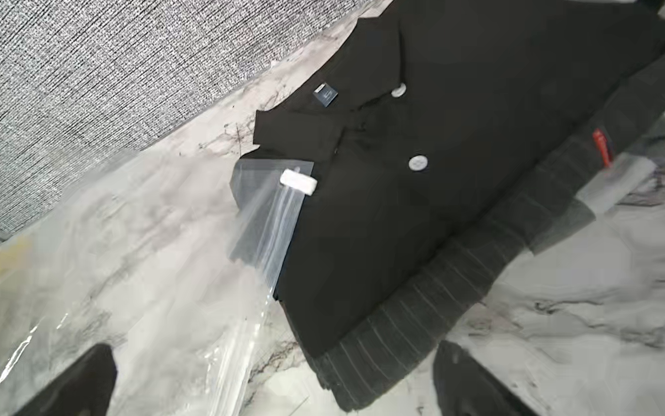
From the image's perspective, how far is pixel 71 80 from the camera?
1.515 feet

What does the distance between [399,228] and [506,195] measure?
0.062 metres

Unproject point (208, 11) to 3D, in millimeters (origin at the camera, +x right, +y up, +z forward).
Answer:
(-183, 270, 445)

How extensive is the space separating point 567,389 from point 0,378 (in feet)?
2.279

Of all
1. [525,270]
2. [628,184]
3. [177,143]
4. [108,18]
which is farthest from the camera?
[177,143]

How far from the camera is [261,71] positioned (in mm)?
517

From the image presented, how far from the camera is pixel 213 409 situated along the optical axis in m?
0.296

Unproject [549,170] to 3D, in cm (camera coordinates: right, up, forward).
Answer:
(12.1, 2.2, 21.5)

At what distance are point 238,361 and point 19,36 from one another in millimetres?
522

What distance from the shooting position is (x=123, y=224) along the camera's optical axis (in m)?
0.492

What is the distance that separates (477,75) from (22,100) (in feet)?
2.163

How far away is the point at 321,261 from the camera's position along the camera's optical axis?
24.6 cm

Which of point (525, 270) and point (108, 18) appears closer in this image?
point (525, 270)

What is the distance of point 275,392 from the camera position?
28.2 cm

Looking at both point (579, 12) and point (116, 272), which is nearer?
point (579, 12)

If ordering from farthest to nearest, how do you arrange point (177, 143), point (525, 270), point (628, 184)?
point (177, 143) > point (525, 270) > point (628, 184)

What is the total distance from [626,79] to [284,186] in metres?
0.221

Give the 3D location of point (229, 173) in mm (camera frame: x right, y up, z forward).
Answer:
(-144, 45, 437)

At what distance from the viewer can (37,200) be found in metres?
0.636

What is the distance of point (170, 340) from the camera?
352 millimetres

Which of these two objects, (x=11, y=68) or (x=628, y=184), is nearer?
(x=628, y=184)

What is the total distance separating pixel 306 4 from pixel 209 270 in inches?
14.67

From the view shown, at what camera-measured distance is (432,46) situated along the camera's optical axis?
0.920 ft
